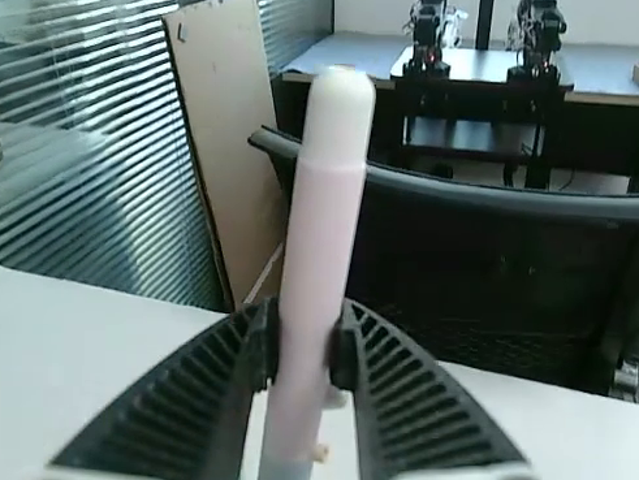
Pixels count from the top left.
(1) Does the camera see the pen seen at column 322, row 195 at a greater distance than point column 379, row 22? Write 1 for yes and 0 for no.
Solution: 0
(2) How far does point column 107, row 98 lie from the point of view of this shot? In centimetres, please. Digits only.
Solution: 112.7
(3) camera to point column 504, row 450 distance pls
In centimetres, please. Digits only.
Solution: 8.8
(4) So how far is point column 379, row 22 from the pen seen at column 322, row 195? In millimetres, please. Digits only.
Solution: 2183
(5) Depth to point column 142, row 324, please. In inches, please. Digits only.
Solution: 27.5
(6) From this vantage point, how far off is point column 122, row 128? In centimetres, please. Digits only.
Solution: 118.1
